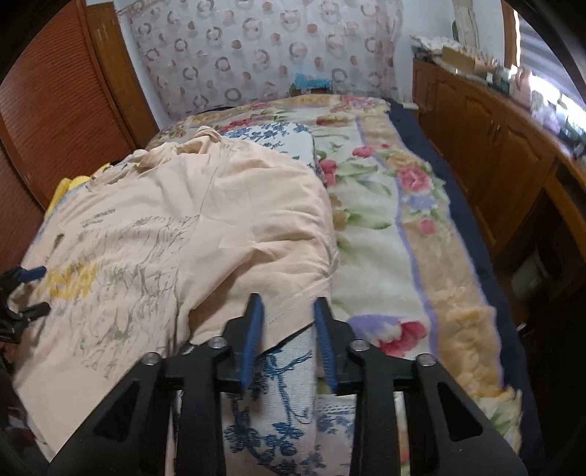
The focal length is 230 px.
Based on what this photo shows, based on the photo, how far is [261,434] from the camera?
0.086m

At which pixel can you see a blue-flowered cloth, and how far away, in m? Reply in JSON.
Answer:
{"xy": [278, 388], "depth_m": 0.102}

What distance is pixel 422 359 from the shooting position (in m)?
0.063

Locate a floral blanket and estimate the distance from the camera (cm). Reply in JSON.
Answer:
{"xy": [385, 220], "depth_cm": 50.3}

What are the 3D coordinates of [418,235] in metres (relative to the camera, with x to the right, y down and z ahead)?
(0.306, -0.016, 0.460)

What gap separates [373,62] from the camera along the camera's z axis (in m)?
1.306

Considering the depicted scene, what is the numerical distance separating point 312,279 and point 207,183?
140mm

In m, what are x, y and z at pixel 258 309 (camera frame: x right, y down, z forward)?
(-0.015, 0.034, 0.110)

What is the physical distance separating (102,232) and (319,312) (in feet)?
0.912

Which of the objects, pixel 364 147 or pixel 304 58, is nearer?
pixel 364 147

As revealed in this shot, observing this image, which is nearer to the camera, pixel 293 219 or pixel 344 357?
pixel 344 357

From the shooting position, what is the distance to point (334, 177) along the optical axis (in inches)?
24.82

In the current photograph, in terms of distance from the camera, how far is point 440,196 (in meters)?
0.528

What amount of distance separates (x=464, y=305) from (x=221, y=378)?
463mm

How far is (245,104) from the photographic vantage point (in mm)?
1768

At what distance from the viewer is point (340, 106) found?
1006 millimetres

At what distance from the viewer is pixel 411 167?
61.1 cm

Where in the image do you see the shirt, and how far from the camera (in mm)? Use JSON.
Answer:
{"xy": [205, 220], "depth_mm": 177}

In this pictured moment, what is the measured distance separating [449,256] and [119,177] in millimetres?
682

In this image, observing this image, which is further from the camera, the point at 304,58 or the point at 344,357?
the point at 304,58
